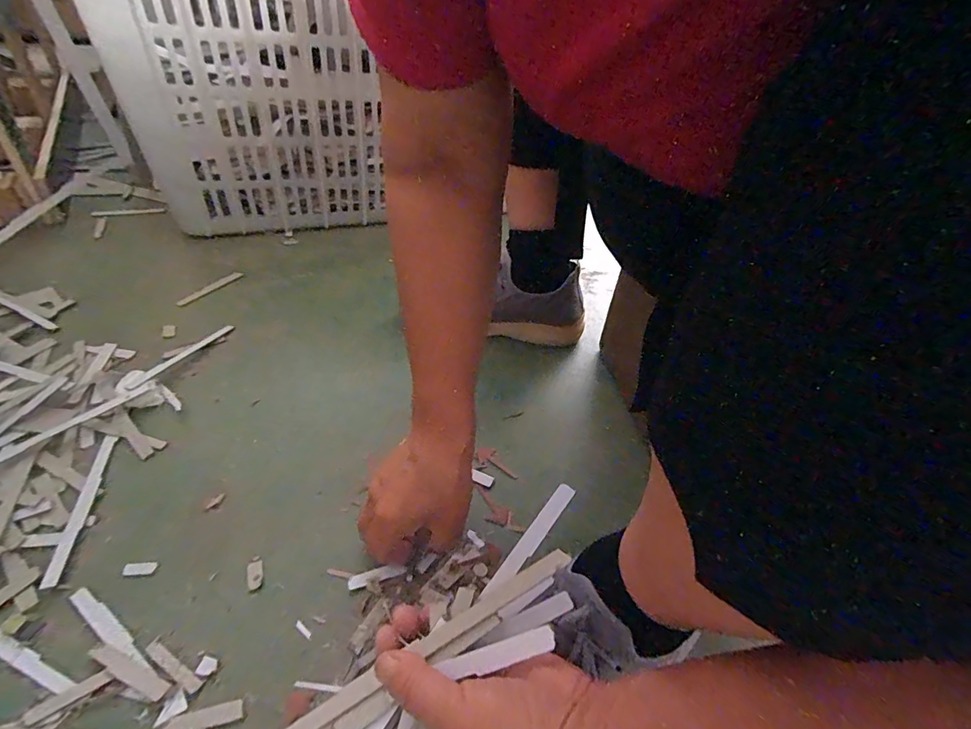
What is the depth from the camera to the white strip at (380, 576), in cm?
36.6
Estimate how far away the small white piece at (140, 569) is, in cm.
35.2
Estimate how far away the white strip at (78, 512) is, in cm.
38.7
